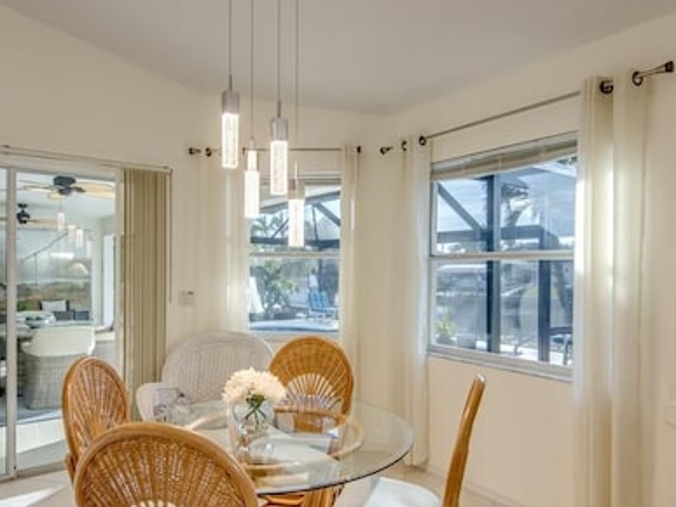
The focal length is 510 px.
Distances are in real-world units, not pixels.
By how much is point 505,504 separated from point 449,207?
6.58 ft

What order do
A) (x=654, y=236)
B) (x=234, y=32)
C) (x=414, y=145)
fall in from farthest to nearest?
(x=414, y=145)
(x=234, y=32)
(x=654, y=236)

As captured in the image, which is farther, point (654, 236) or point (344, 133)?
point (344, 133)

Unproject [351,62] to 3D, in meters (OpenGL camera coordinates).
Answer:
(0.09, 1.18, -3.28)

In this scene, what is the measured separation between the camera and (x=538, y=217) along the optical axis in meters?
3.08

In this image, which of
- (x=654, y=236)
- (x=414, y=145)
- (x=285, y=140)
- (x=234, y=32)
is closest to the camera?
(x=285, y=140)

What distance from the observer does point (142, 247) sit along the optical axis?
12.2 feet

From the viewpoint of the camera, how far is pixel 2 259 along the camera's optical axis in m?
3.39

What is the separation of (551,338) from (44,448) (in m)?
3.55

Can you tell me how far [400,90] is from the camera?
363cm

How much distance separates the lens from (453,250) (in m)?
3.61

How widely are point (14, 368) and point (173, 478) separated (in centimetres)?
284

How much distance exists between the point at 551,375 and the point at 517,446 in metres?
0.50

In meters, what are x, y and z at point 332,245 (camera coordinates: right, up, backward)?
(-0.04, 0.05, -4.13)

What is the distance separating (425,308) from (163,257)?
1.97 m

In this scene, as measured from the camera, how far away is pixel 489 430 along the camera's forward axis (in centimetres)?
314

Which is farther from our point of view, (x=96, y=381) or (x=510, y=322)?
(x=510, y=322)

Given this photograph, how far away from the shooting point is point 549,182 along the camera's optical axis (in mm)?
3031

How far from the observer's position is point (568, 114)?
2864 millimetres

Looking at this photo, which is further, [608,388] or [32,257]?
[32,257]

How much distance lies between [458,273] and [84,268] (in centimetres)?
271

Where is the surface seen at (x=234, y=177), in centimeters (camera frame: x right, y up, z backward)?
(-80, 58, -402)

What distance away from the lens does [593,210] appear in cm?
257
